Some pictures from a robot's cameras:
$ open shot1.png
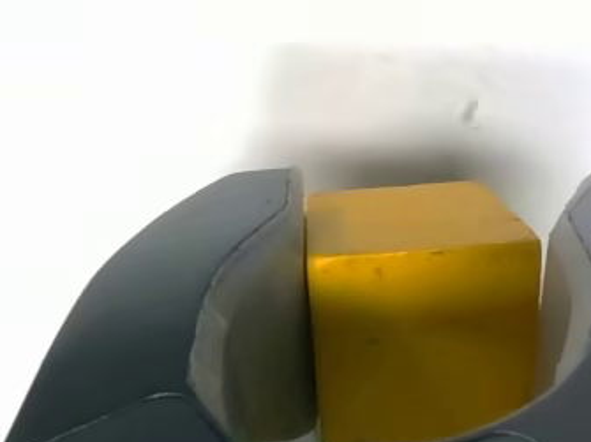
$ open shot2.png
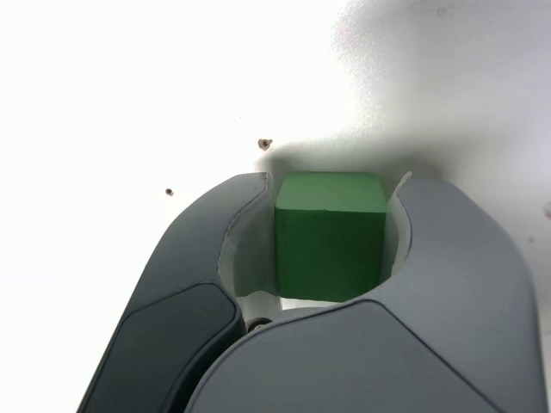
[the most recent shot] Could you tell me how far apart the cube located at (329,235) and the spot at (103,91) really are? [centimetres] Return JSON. {"result_cm": 12.2}
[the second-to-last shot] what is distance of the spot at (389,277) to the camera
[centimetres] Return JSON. {"result_cm": 11.1}
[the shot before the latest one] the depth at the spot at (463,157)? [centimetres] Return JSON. {"result_cm": 23.3}
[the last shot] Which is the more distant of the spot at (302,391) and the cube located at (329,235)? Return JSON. {"result": "cube located at (329,235)"}
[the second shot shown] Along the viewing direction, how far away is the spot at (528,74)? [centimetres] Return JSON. {"result_cm": 12.0}
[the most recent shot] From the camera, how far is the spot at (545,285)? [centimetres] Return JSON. {"result_cm": 15.4}
